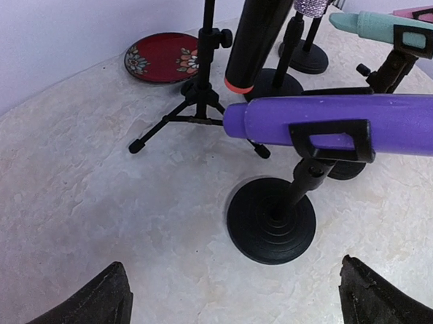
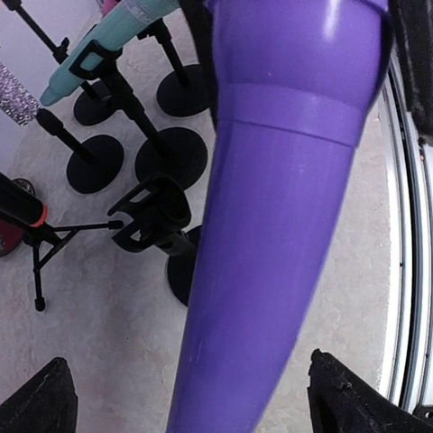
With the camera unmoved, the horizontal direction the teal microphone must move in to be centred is right.
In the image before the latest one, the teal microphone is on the right.
